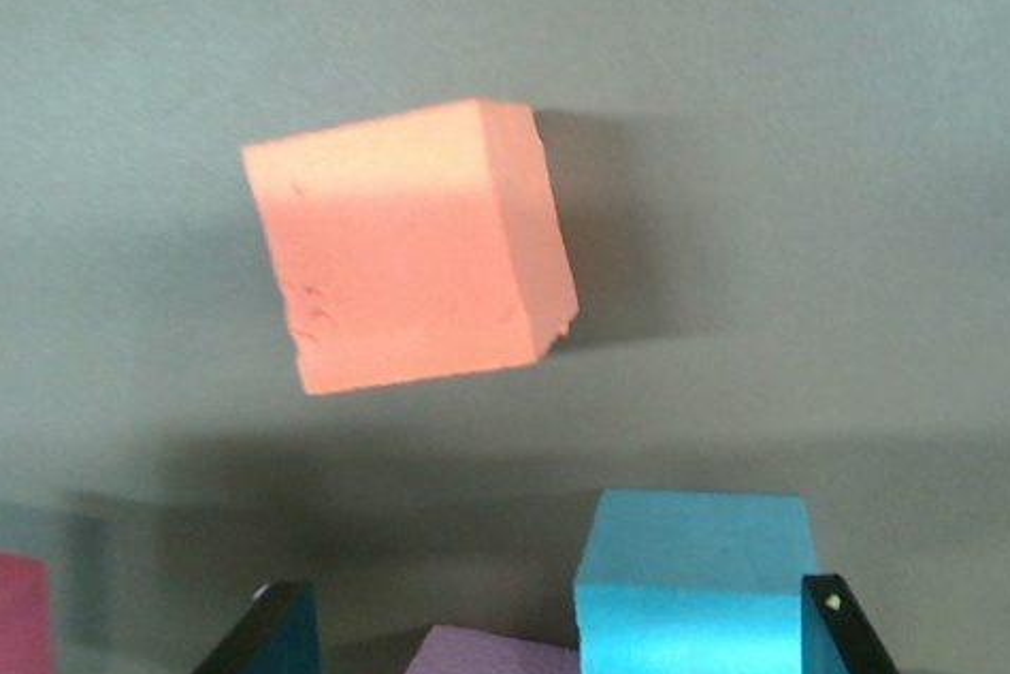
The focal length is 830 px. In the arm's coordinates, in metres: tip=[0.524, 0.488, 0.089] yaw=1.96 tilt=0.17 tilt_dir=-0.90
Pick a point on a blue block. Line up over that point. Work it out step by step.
Blue block: at (689, 576)
Where the gripper would land: (626, 436)
Gap right in the image: about 0.023 m
Gap up in the image: about -0.013 m
Image right, in the arm's axes = (cos(yaw), sin(yaw)) = (cos(1.96), sin(1.96)) = (-0.379, 0.925)
Image up, in the arm's axes = (-sin(yaw), cos(yaw)) = (-0.925, -0.379)
Move = gap right * image right + gap up * image up = 0.023 * (-0.379, 0.925) + (-0.013) * (-0.925, -0.379) = (0.003, 0.026) m
New position = tip + move = (0.524, 0.488) + (0.003, 0.026) = (0.527, 0.514) m
Length of the move = sqrt(0.003^2 + 0.026^2) = 0.026 m
Lined up to begin with (within 0.02 m)? 0.026 >= 0.02, so no
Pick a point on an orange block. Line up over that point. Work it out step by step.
Orange block: at (420, 261)
Where the gripper would land: (626, 436)
Gap right in the image: about -0.038 m
Gap up in the image: about 0.061 m
Image right, in the arm's axes = (cos(yaw), sin(yaw)) = (cos(1.96), sin(1.96)) = (-0.379, 0.925)
Image up, in the arm's axes = (-sin(yaw), cos(yaw)) = (-0.925, -0.379)
Move = gap right * image right + gap up * image up = -0.038 * (-0.379, 0.925) + 0.061 * (-0.925, -0.379) = (-0.042, -0.058) m
New position = tip + move = (0.524, 0.488) + (-0.042, -0.058) = (0.482, 0.430) m
Length of the move = sqrt((-0.042)^2 + (-0.058)^2) = 0.072 m
Lined up to begin with (within 0.02 m)? 0.072 >= 0.02, so no
